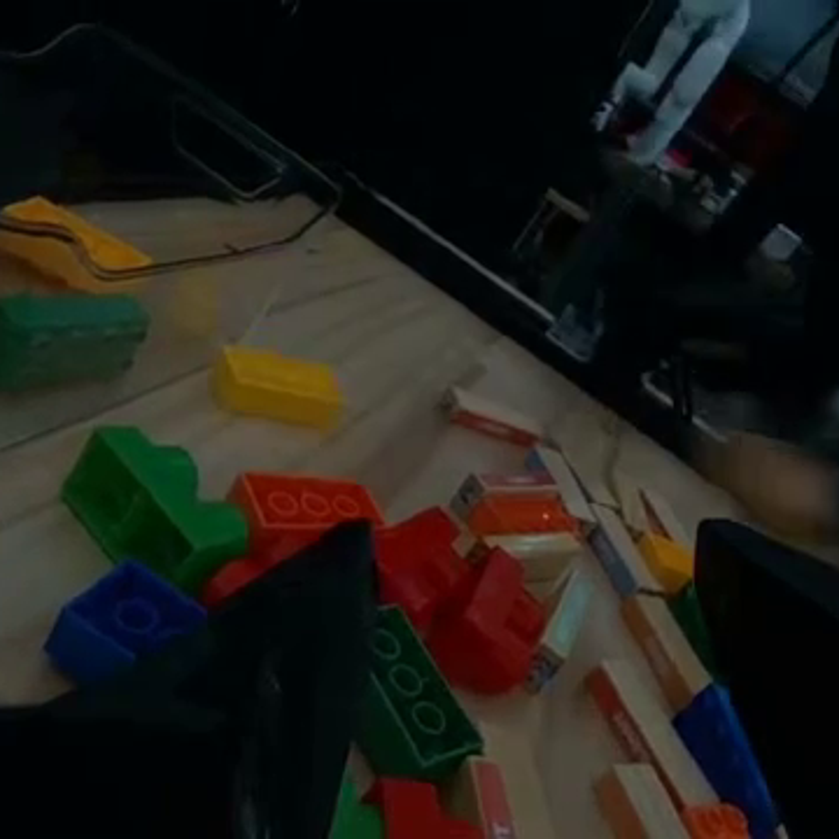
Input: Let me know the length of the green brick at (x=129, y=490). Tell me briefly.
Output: Best guess, 0.070 m.
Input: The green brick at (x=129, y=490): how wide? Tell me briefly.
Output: Approximately 0.045 m.
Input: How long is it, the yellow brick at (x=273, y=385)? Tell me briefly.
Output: Roughly 0.069 m at its longest.
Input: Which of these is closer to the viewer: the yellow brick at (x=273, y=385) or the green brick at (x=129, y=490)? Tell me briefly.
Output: The green brick is closest.
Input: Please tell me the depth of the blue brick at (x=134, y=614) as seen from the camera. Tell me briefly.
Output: It's about 0.242 m away.
